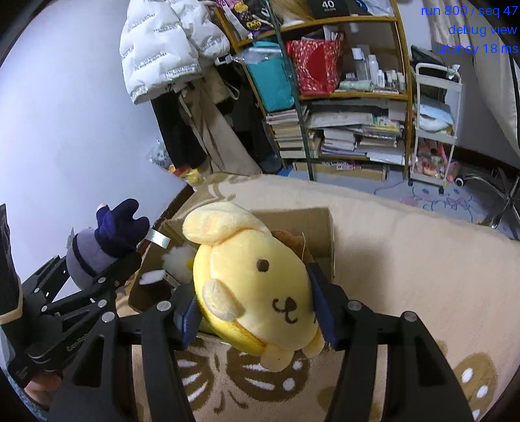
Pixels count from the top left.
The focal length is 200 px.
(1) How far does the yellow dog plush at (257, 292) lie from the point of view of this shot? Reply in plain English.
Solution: It's 86 mm away.
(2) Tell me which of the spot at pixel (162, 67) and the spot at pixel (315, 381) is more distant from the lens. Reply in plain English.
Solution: Probably the spot at pixel (162, 67).
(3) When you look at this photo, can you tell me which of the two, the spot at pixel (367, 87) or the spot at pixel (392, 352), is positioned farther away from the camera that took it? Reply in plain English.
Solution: I'd go with the spot at pixel (367, 87).
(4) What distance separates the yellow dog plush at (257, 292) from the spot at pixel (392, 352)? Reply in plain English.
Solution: I'd say 68 mm.
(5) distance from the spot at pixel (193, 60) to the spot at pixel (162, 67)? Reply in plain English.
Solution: Best guess: 116 mm.
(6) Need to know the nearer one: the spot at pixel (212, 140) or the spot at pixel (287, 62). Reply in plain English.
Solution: The spot at pixel (287, 62), it seems.
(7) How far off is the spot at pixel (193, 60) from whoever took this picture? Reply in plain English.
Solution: Close to 537 mm.
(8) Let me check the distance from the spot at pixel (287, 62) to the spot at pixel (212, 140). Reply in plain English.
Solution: Around 571 mm.
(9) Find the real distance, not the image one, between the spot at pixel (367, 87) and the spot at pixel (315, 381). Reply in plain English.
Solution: 893 mm or so.
